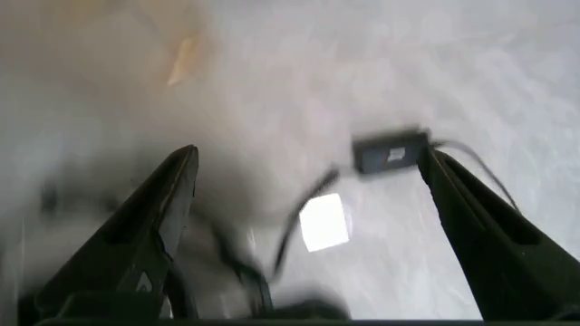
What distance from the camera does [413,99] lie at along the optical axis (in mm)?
800

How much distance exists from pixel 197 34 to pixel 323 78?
340 millimetres

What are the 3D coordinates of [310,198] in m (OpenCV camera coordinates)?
(0.060, 0.097, 0.799)

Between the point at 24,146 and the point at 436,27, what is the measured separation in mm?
1114

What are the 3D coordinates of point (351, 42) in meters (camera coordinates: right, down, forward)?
(0.167, -0.319, 0.777)

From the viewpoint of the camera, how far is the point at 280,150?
78.5 centimetres

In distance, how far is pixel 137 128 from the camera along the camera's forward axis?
0.753 metres

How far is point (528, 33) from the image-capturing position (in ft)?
2.672

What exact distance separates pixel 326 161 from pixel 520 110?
55.9 centimetres

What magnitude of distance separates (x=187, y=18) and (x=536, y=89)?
0.961 m

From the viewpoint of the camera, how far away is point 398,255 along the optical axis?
2.639 feet

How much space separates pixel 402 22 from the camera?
78.3cm

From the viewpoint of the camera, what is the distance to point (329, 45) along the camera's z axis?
77.4 cm

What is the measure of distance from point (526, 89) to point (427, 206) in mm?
430

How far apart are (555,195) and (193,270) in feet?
3.356

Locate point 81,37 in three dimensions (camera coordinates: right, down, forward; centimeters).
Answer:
(-51.1, -31.0, 72.5)

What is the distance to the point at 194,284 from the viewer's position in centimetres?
80.4

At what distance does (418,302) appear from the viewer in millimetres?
819
